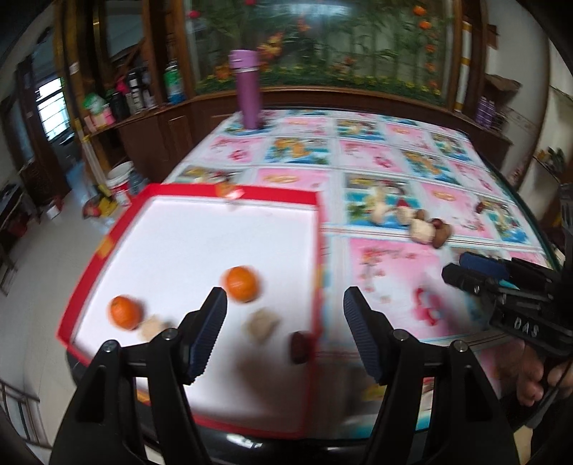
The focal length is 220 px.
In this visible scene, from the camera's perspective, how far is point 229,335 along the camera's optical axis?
0.561 feet

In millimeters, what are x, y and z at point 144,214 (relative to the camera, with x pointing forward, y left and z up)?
(280, 207, 32)

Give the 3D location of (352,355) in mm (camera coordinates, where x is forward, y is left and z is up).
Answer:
(160, -58, -101)

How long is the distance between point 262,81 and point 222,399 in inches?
57.39

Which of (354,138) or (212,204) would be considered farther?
(354,138)

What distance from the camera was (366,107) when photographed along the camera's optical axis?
3.599 ft

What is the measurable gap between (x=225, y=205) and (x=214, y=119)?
49.92 inches

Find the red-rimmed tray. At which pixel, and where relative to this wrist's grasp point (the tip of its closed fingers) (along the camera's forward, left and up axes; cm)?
(104,250), offset (7.8, 22.5, 1.6)

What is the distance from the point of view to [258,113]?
1.650ft

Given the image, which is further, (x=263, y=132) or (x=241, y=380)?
(x=263, y=132)

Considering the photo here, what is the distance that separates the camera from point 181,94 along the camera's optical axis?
43.64 inches

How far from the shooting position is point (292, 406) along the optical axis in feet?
0.427

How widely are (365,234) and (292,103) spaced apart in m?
1.187

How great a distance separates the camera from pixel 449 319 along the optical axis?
0.167m

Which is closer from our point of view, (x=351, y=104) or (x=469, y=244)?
(x=469, y=244)

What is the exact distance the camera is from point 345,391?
0.138m

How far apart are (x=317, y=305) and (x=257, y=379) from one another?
0.257 feet

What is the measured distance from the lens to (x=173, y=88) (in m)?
1.054
